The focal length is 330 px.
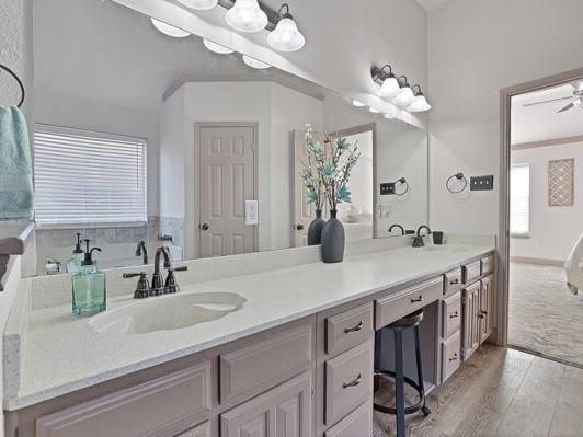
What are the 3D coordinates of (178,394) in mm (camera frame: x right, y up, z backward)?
(-261, -406, -752)

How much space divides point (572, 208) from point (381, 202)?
5.46 metres

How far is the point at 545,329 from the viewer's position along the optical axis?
303 centimetres

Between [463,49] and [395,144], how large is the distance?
42.5 inches

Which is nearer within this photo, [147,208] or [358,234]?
[147,208]

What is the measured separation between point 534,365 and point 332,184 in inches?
78.1

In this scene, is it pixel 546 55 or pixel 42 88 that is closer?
pixel 42 88

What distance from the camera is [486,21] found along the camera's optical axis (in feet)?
9.29

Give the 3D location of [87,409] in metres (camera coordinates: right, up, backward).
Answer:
(-0.40, -0.37, -0.63)

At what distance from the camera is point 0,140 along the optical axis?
2.04 feet

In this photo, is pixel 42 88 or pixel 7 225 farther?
pixel 42 88

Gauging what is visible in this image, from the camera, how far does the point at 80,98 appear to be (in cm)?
114

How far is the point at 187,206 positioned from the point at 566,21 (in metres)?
2.99

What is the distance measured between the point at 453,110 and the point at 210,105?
240 cm

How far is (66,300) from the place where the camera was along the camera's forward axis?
1.05 meters

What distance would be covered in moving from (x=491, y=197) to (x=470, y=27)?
151 cm

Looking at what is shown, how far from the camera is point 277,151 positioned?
1.71 meters

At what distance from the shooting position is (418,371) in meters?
1.77

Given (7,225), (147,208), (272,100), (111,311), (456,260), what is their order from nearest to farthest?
(7,225)
(111,311)
(147,208)
(272,100)
(456,260)

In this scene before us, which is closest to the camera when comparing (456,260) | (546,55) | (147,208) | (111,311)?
(111,311)

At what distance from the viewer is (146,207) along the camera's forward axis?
4.24ft

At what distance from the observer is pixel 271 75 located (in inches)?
66.8

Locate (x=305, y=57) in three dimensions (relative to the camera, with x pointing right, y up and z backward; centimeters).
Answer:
(8, 93, -189)
